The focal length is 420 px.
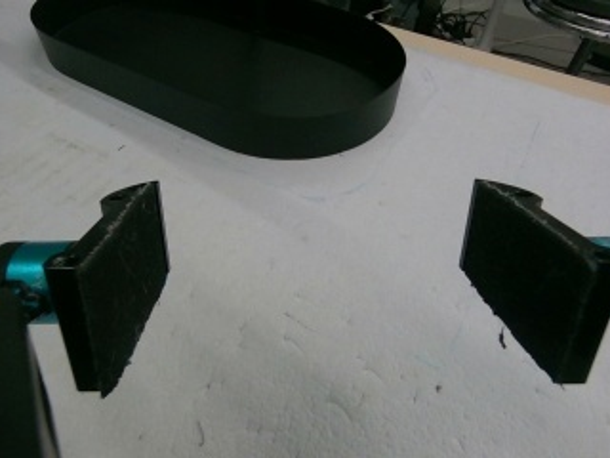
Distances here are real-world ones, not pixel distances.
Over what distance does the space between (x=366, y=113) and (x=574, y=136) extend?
13.9 centimetres

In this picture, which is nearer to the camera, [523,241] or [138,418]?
[523,241]

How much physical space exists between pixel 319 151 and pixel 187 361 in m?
0.137

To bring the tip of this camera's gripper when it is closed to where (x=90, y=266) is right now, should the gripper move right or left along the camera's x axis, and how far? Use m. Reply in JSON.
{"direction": "left", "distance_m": 0.041}

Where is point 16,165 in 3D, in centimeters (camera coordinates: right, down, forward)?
(-16.6, -3.7, 22.6)

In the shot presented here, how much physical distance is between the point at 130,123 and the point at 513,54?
1834 millimetres

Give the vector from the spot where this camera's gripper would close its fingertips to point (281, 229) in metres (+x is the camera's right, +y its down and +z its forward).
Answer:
(-0.014, -0.008, 0.091)

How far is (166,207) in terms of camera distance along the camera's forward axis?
209 mm

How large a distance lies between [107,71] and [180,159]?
87 millimetres

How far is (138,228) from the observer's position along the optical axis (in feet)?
0.309

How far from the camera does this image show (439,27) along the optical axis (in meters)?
1.747

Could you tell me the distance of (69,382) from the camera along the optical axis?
5.77 inches

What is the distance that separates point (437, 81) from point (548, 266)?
26.1 centimetres

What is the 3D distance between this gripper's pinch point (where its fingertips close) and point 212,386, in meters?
0.071

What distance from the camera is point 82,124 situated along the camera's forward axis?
25.4 centimetres

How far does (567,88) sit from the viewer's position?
0.315 meters

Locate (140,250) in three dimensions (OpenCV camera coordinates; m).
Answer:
(-0.039, 0.005, 0.094)

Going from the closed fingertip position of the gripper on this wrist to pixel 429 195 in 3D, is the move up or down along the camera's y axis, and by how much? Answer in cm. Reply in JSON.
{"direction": "up", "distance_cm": 2.6}

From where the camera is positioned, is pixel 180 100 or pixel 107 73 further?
pixel 107 73

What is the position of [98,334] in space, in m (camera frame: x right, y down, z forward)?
(-0.038, 0.020, 0.074)

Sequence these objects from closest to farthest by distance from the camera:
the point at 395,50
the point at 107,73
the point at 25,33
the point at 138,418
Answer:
the point at 138,418 → the point at 107,73 → the point at 395,50 → the point at 25,33

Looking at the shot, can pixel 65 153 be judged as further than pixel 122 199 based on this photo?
Yes

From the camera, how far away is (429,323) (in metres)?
0.173

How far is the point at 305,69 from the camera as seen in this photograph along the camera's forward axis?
0.310 metres

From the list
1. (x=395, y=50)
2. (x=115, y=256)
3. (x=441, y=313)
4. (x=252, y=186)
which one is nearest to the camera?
(x=115, y=256)

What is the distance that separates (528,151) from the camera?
0.843ft

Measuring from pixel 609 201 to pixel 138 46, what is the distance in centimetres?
33.8
